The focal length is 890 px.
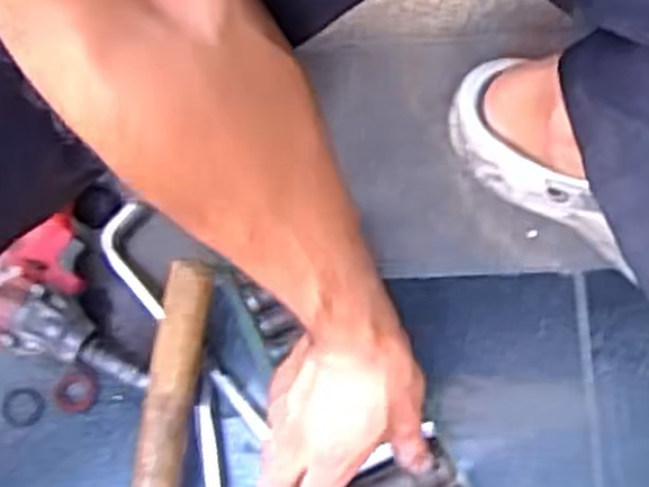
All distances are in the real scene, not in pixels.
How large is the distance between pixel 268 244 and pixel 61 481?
1.090ft

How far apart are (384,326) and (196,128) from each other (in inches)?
7.49

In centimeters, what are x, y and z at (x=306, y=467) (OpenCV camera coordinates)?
(-1.1, 14.2, 56.0)

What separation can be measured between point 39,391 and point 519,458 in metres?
0.357

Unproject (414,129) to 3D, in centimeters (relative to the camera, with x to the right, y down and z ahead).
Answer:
(7.4, -9.2, 72.2)

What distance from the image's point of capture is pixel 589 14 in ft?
1.582

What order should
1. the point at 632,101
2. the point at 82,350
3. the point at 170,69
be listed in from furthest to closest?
the point at 82,350, the point at 632,101, the point at 170,69

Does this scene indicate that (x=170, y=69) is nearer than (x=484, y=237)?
Yes

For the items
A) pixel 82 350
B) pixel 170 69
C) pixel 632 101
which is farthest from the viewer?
pixel 82 350

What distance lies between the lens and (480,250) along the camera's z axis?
0.692 m

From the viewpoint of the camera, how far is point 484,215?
699mm

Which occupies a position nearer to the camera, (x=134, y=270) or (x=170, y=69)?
(x=170, y=69)

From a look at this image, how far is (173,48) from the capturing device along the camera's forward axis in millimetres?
352

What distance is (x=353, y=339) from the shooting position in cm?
50.5

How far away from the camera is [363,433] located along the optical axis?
1.781 feet

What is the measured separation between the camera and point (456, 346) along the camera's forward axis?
2.167 ft

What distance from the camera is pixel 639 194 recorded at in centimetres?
52.7

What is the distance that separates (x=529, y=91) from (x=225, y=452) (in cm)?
34.3

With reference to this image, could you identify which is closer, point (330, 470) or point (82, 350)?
point (330, 470)

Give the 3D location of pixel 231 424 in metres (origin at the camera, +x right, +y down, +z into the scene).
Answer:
(-0.069, 0.136, 0.668)

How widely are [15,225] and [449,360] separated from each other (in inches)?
13.03

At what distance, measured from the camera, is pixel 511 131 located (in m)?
0.646

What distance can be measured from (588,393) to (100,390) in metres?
0.366
